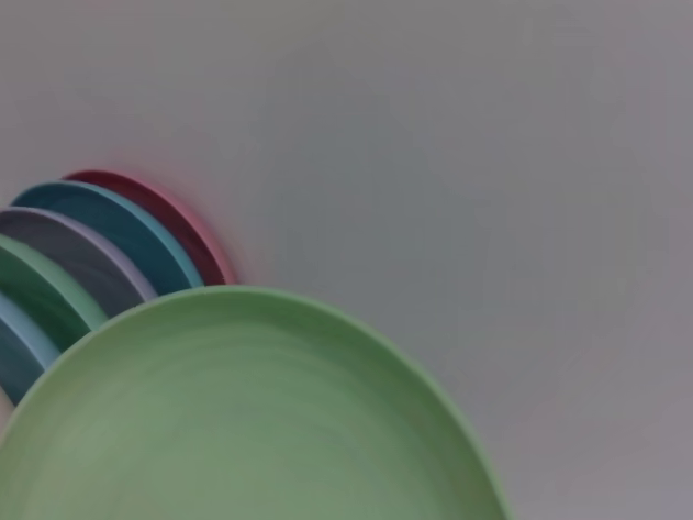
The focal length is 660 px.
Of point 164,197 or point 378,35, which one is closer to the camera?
point 378,35

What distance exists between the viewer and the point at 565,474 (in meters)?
0.432

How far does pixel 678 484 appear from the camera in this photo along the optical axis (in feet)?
1.315

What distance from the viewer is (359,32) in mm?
337

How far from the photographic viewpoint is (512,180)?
13.76 inches

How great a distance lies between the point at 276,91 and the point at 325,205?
73 mm

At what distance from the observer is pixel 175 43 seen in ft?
1.254

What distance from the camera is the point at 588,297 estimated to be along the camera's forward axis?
36.7 centimetres

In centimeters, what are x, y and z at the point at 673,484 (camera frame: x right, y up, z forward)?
(19.7, -13.5, 40.2)

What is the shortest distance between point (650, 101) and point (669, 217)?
0.060 m

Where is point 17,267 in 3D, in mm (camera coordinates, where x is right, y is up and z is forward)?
(-180, -4, 369)

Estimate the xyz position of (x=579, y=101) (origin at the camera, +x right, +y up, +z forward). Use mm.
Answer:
(109, 74, 313)

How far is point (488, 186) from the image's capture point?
0.357m

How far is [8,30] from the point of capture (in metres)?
0.422

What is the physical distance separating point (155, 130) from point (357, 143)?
138mm

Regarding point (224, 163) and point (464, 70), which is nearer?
point (464, 70)

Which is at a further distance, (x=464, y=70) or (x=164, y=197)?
(x=164, y=197)

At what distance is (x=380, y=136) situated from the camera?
367mm

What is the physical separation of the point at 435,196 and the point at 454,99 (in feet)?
0.189

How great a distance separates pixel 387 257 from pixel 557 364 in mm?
119

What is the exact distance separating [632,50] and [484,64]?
6.5 cm
